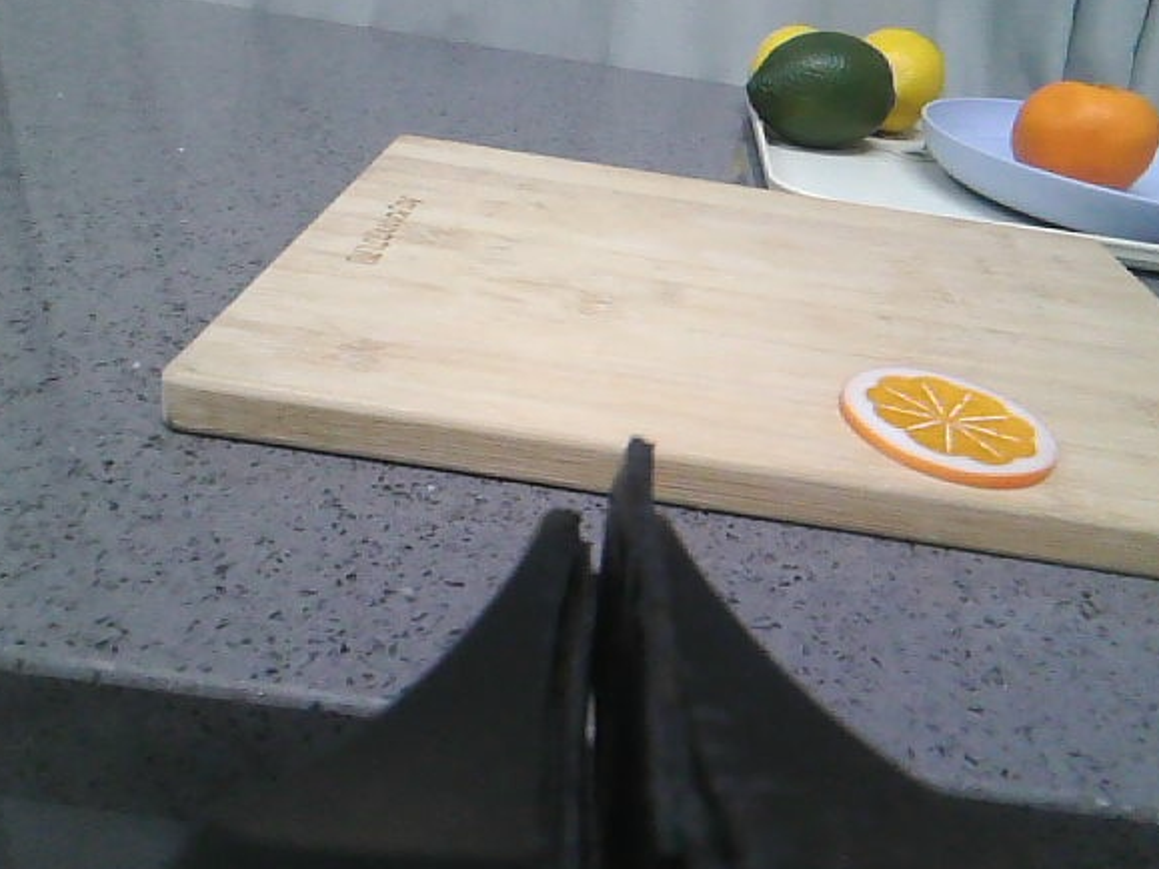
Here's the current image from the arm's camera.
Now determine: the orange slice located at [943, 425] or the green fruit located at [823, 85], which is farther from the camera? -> the green fruit
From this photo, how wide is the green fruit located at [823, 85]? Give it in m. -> around 0.072m
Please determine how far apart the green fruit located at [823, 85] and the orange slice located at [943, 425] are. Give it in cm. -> around 34.3cm
